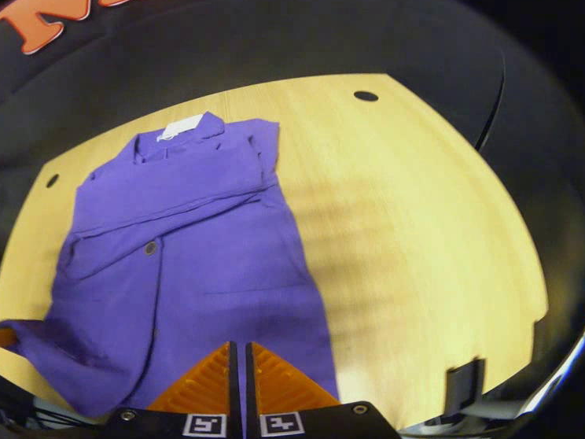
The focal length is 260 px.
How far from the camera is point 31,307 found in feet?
0.78

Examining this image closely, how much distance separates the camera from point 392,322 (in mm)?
233

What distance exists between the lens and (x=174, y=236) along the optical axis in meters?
0.29

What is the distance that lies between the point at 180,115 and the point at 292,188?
0.38 metres

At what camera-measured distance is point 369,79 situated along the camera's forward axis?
0.54 metres

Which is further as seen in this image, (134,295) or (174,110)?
(174,110)

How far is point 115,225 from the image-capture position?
0.954 feet

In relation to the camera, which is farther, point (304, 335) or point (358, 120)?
point (358, 120)

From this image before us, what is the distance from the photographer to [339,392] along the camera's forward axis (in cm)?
19.4

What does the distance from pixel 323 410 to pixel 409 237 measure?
0.866ft

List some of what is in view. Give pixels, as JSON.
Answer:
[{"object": "dark stand", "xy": [463, 381]}]

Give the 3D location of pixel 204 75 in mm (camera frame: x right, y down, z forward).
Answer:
(-174, -387, 471)

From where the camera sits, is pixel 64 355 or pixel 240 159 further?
pixel 240 159

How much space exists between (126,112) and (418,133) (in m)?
0.67

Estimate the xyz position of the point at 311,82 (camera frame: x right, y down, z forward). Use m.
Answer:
(0.069, -0.381, 0.537)

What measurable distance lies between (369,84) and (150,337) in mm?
708

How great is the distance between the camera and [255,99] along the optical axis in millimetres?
500

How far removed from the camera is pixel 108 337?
210 millimetres
